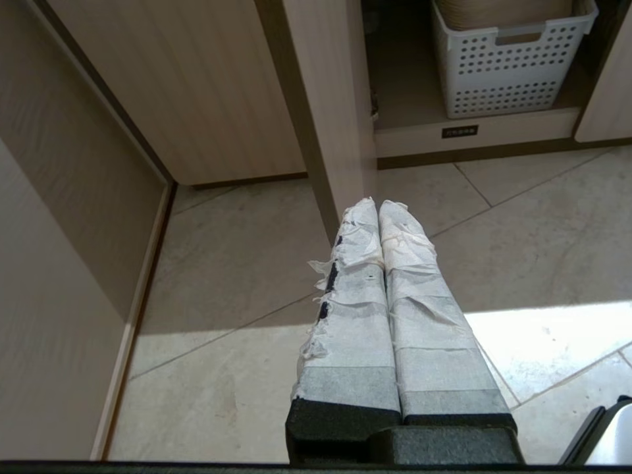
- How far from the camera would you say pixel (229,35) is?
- It's 669 millimeters away.
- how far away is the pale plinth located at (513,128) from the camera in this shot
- I'd say 844 millimeters.
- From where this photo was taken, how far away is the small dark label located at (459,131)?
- Around 849 millimeters.
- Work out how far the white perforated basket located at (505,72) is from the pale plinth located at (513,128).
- About 111 millimeters.
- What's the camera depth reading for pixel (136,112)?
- The depth is 805 millimeters.
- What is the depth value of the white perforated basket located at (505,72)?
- Its depth is about 797 millimeters.
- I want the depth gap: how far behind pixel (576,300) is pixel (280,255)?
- Pixel (280,255) is farther by 171 millimeters.
